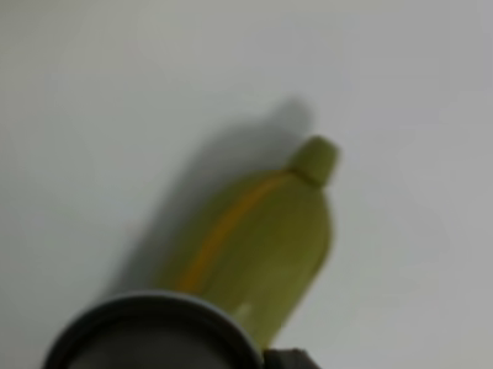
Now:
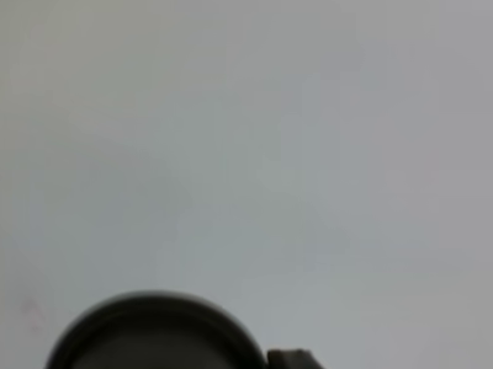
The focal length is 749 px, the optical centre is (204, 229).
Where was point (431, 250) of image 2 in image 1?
out of view
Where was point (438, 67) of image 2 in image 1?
out of view
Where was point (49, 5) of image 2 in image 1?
[380, 231]
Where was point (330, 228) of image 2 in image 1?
out of view
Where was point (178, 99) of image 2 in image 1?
[488, 350]
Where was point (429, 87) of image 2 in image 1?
out of view
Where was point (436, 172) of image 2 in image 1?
out of view
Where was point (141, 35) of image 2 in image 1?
[467, 277]
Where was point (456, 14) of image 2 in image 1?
out of view
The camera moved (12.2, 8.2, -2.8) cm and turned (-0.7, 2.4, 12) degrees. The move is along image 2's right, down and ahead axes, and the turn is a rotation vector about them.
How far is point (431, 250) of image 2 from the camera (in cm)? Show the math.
Match in image 1: out of view, so can't triangulate
Depth by eye ≈ 36.1 cm
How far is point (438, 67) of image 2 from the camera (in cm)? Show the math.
Match in image 1: out of view, so can't triangulate
Depth by eye ≈ 34.9 cm
